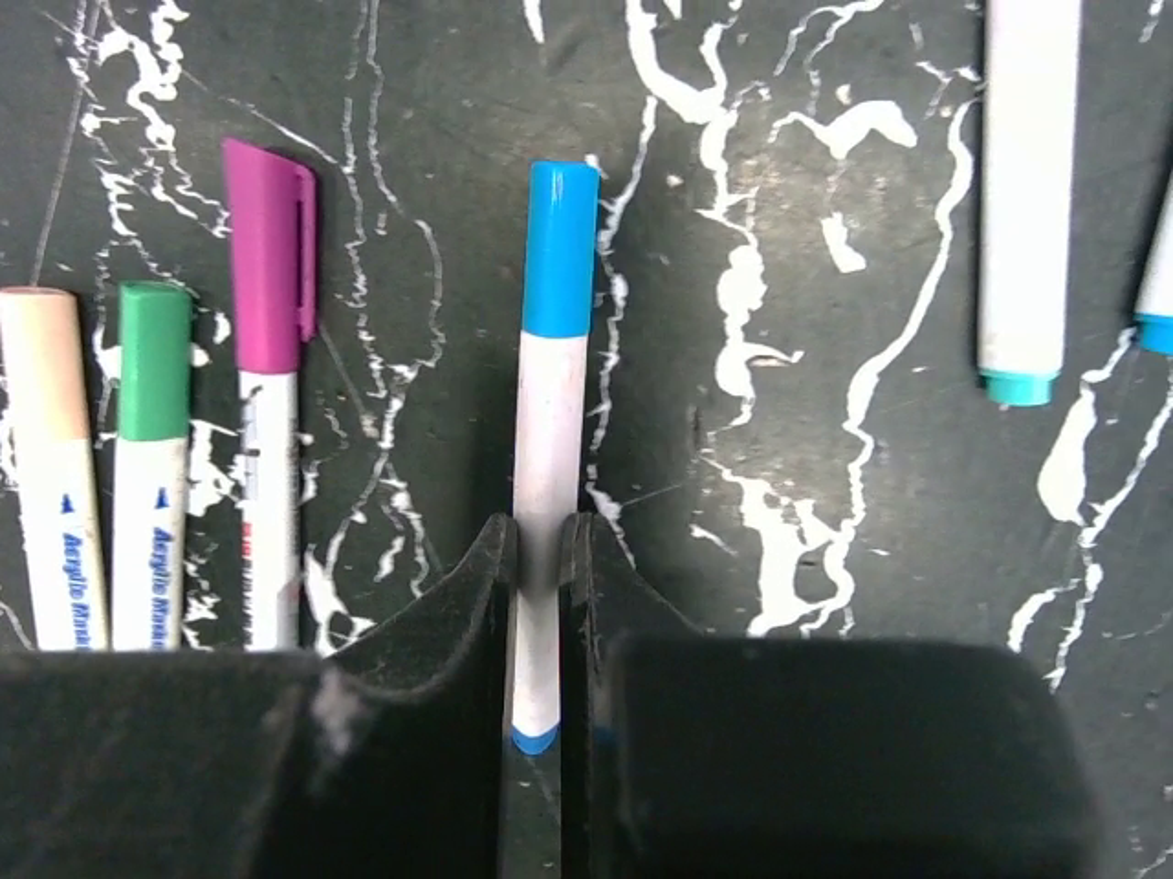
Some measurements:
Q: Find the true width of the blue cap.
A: I'd estimate 12 millimeters.
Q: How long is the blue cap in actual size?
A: It's 30 millimeters long.
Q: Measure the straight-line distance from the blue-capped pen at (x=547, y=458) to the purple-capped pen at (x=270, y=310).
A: Straight line: 58 millimeters.
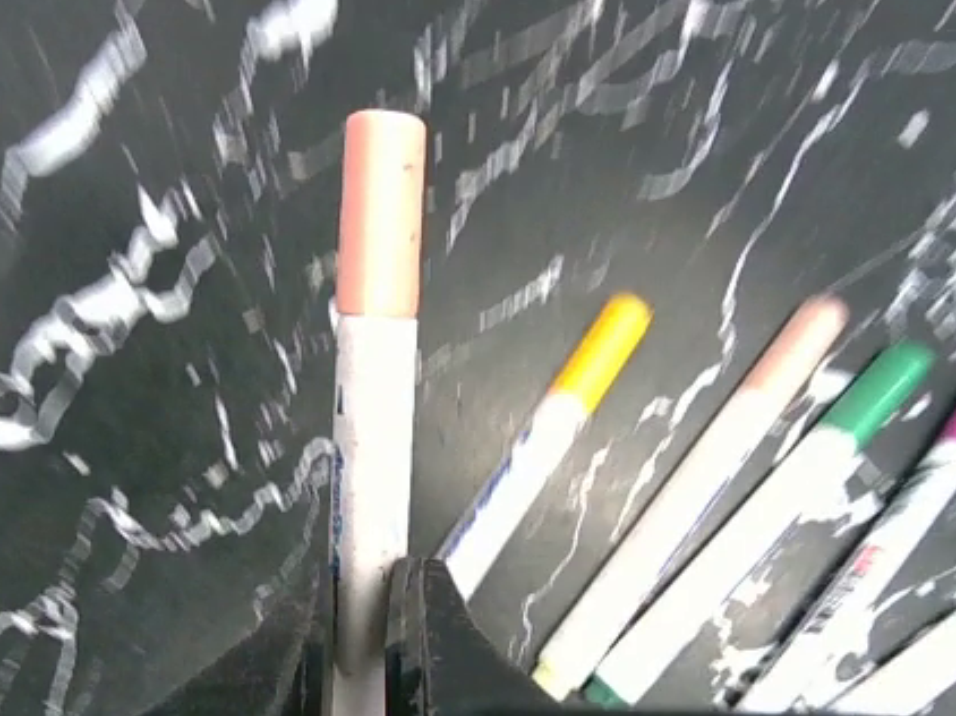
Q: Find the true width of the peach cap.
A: I'd estimate 12 millimeters.
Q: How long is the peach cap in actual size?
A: It's 30 millimeters long.
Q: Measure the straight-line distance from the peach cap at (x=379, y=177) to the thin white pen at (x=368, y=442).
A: Straight line: 40 millimeters.
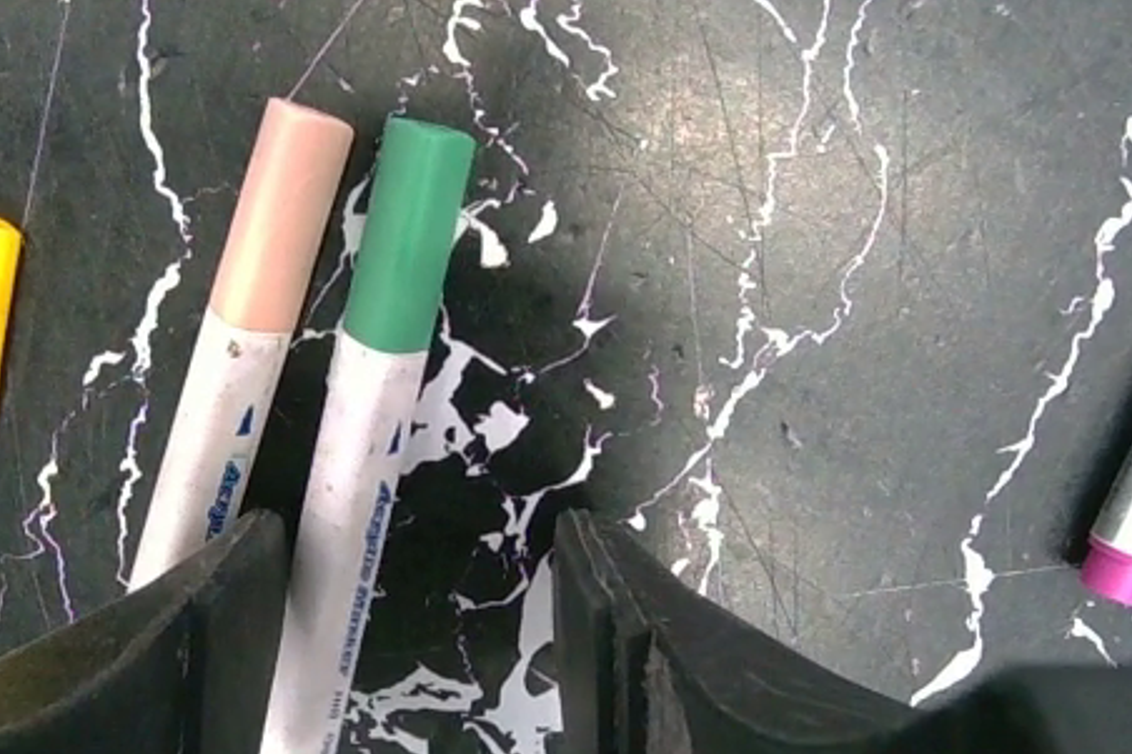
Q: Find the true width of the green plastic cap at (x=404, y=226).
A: I'd estimate 12 millimeters.
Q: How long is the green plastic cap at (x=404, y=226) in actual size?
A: It's 31 millimeters long.
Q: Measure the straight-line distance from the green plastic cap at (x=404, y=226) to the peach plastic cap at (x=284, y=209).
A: Straight line: 16 millimeters.
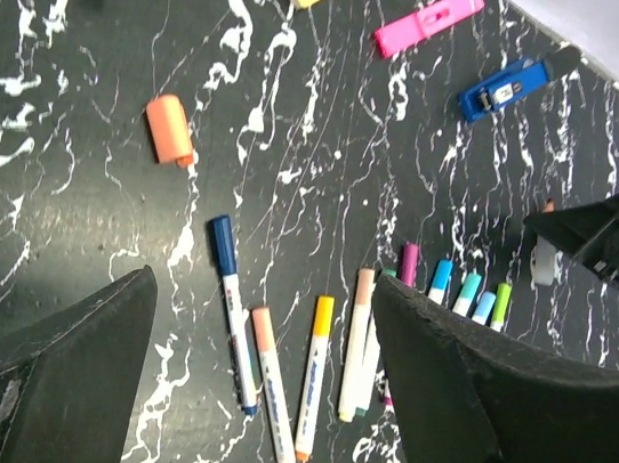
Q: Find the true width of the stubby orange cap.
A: I'd estimate 24 millimeters.
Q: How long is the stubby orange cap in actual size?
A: It's 43 millimeters long.
